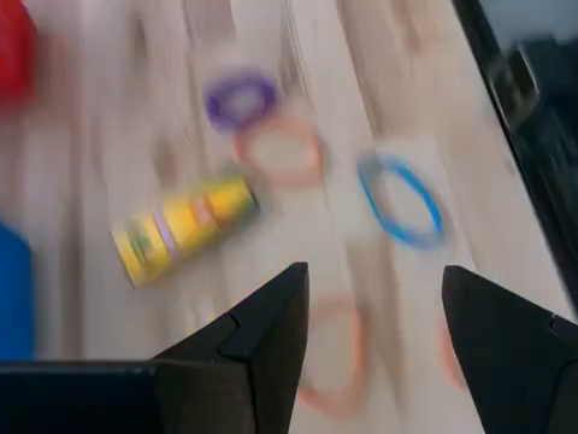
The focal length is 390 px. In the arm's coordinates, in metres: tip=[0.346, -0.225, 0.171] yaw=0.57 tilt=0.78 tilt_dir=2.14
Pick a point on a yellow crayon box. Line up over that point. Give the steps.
Yellow crayon box: at (164, 234)
Where the gripper would land: (357, 351)
Gap right in the picture ≈ -0.129 m
Gap up in the picture ≈ 0.073 m
Picture right, in the arm's axes = (cos(yaw), sin(yaw)) = (cos(0.57), sin(0.57)) = (0.842, 0.540)
Picture up, in the arm's axes = (-sin(yaw), cos(yaw)) = (-0.540, 0.842)
Move = gap right * picture right + gap up * picture up = -0.129 * (0.842, 0.540) + 0.073 * (-0.540, 0.842) = (-0.148, -0.008) m
Goal = tip + move = (0.346, -0.225) + (-0.148, -0.008) = (0.198, -0.233) m
Distance to move = sqrt((-0.148)^2 + (-0.008)^2) = 0.148 m
Already lined up (within 0.02 m)? 0.148 >= 0.02, so no
